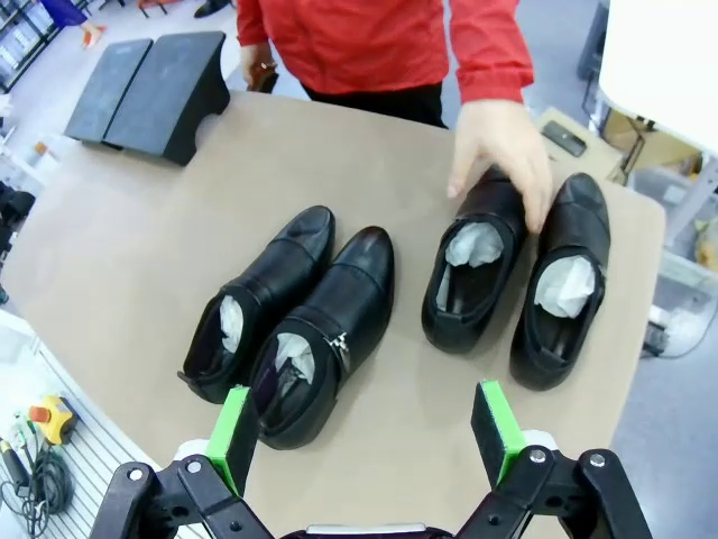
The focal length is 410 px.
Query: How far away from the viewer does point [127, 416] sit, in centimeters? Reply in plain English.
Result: The camera is separated from point [127, 416] by 49.7 cm.
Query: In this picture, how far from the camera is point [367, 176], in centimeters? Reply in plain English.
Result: Point [367, 176] lies at roughly 54.9 cm from the camera.
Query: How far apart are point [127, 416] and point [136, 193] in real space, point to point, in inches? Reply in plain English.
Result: distance from point [127, 416] to point [136, 193] is roughly 15.6 in
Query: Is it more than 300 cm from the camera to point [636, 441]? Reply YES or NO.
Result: NO.
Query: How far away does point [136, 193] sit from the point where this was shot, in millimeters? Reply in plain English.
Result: The z-distance from the camera to point [136, 193] is 659 mm.
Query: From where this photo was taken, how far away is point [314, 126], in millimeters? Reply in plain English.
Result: In camera coordinates, point [314, 126] has a depth of 610 mm.
